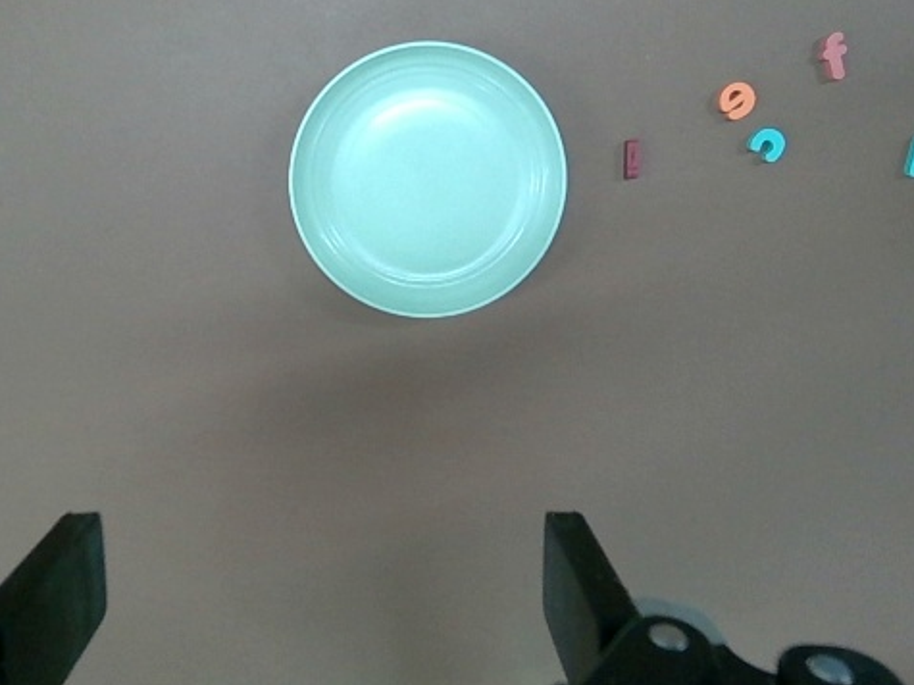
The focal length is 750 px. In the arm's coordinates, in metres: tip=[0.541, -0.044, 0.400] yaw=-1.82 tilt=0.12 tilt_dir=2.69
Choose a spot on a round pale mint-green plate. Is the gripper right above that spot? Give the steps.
Round pale mint-green plate: at (430, 172)
Going straight down, the gripper lands at: (372, 222)
Error right in the picture: about 0.043 m
Error up in the picture: about 0.037 m
Picture right, in the arm's axes = (cos(yaw), sin(yaw)) = (cos(-1.82), sin(-1.82)) = (-0.247, -0.969)
Picture up, in the arm's axes = (-sin(yaw), cos(yaw)) = (0.969, -0.247)
Move = error right * picture right + error up * picture up = 0.043 * (-0.247, -0.969) + 0.037 * (0.969, -0.247) = (0.025, -0.051) m
Goal = tip + move = (0.541, -0.044) + (0.025, -0.051) = (0.566, -0.095) m
Distance to move = sqrt(0.025^2 + (-0.051)^2) = 0.057 m
Lined up (within 0.02 m)? 0.057 >= 0.02, so no
